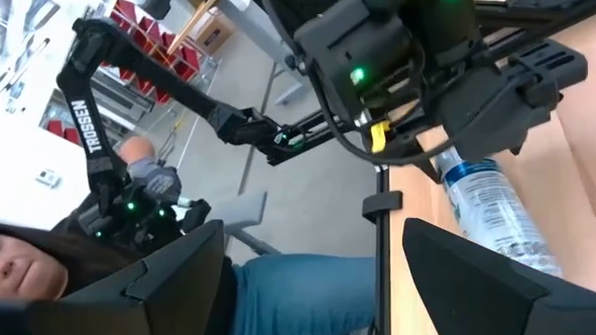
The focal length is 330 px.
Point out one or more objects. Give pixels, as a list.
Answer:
- person (8, 263)

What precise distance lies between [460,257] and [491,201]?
0.846 ft

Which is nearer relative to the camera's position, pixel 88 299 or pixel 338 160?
pixel 88 299

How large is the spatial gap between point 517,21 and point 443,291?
0.427 metres

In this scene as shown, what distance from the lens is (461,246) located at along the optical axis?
8.2cm

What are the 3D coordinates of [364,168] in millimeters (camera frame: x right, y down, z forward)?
(361, 3, 1803)

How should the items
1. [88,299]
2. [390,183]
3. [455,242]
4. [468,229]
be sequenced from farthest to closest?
[390,183], [468,229], [455,242], [88,299]

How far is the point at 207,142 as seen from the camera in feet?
12.862

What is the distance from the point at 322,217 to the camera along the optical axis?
185.1cm

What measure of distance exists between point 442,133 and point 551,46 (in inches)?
7.08

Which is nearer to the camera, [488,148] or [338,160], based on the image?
[488,148]

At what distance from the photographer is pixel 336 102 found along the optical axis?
9.36 inches

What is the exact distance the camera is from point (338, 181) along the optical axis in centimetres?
191.3

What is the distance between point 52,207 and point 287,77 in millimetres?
2129

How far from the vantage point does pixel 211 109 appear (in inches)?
24.16

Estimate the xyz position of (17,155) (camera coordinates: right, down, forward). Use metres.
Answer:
(-1.820, -0.076, 2.032)

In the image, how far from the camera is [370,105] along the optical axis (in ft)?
0.783

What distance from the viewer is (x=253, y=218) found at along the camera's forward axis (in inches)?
26.75
